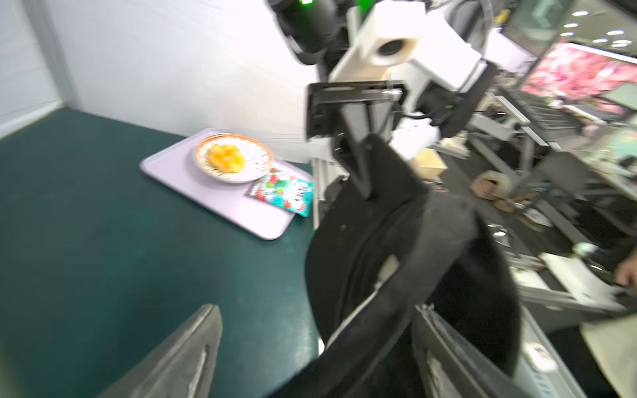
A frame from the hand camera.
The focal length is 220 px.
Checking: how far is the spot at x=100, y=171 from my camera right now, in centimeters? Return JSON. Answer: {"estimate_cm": 49.7}
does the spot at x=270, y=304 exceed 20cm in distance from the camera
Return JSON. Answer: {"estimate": true}
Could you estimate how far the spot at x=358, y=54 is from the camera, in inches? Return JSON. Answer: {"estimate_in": 7.1}
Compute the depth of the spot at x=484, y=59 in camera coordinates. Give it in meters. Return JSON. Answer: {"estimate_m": 0.371}
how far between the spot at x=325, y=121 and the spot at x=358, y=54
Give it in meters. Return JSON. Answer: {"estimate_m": 0.065}
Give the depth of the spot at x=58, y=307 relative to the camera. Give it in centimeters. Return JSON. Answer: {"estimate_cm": 31.9}
